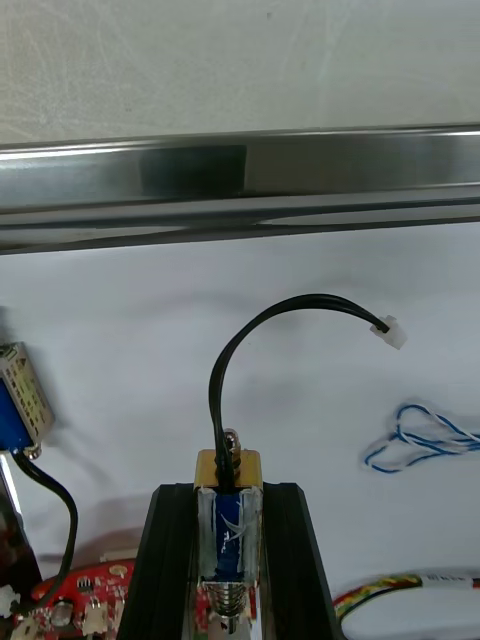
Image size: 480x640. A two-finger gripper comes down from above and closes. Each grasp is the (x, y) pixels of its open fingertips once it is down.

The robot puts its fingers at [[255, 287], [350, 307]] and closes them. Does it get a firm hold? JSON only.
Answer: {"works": false, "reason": "too_narrow"}

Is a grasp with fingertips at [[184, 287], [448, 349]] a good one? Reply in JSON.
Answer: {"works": true}

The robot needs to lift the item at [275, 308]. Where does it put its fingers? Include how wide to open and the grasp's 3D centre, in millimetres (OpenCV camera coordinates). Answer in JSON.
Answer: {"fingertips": [[316, 346], [346, 254]], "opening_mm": 29, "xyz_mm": [30, -2, 116]}

